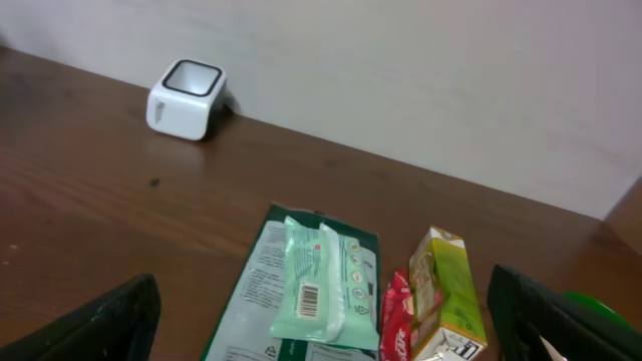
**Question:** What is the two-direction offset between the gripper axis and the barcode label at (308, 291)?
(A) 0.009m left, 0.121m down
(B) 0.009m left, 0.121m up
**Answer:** A

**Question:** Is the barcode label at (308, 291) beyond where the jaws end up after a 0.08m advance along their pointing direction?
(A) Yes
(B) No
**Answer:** A

